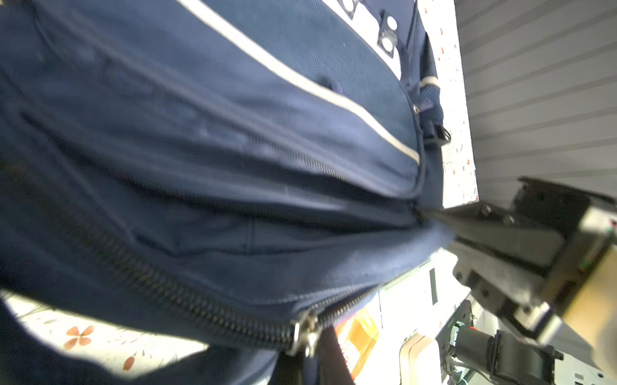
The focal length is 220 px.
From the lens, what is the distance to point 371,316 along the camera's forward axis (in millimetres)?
301

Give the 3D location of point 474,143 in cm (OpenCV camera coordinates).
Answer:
(46.8, -12.9, 61.1)

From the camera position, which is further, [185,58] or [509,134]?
[509,134]

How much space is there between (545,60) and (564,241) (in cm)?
60.4

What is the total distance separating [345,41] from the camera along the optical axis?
0.483 feet

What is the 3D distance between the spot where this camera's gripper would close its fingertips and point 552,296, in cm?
15.7

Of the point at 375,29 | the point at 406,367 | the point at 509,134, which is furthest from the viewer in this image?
the point at 509,134

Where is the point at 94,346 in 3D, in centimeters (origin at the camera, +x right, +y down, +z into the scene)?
(-14.1, 9.5, 14.2)

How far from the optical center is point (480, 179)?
61.4 centimetres

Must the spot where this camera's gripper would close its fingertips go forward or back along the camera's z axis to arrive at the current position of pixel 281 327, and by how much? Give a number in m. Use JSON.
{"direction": "back", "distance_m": 0.022}

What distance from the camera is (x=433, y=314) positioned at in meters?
0.400

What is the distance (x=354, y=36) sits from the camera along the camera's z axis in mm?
154

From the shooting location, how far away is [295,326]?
70 millimetres

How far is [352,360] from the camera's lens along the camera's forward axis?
0.896 ft

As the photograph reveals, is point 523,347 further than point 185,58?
Yes

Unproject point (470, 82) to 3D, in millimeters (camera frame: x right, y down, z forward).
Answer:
(445, -283, 595)

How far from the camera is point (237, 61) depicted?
9.2 cm

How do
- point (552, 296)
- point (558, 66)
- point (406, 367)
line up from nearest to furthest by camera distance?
point (552, 296) → point (406, 367) → point (558, 66)

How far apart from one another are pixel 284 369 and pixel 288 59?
0.121 metres

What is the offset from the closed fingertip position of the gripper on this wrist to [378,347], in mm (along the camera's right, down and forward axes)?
(100, 156, 214)

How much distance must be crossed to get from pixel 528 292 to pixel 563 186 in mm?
73

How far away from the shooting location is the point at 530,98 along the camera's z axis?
0.511m

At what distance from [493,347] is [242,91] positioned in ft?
1.810

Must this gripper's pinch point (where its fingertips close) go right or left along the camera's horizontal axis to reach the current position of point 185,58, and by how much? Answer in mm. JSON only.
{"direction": "left", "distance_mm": 47}

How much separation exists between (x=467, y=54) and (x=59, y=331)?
860 mm

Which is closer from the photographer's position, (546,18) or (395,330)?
(395,330)

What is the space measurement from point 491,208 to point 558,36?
0.599m
